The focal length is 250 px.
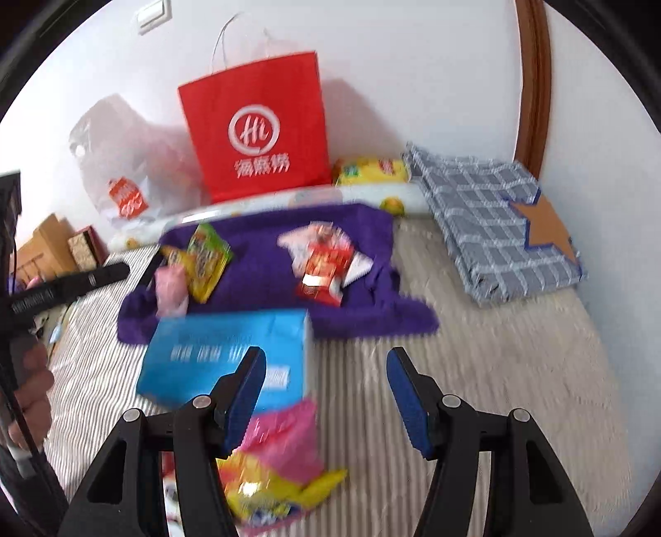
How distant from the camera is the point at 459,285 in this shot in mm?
286

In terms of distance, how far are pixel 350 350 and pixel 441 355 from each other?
0.303 feet

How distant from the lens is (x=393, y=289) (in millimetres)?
247

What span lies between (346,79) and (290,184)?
0.782ft

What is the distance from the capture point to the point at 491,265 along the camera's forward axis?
10.16 inches

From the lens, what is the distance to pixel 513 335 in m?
0.23

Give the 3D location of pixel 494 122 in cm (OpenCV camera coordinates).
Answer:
(37.0, -36.1, 37.8)

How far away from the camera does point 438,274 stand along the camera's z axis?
30.2 cm

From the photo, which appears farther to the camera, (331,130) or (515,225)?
(331,130)

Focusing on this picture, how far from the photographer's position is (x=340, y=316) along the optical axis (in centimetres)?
22.8

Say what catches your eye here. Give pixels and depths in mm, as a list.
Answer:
- checked grey cushion (496, 223): 311 mm

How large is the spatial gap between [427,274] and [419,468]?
0.23 meters

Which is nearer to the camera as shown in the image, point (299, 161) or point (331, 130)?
point (299, 161)

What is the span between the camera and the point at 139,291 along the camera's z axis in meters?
0.28

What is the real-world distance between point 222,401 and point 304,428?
0.291 feet

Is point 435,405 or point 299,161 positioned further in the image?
point 299,161

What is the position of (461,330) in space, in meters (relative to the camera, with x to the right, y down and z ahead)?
(0.145, 0.046, 0.243)

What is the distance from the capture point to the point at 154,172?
0.34 m
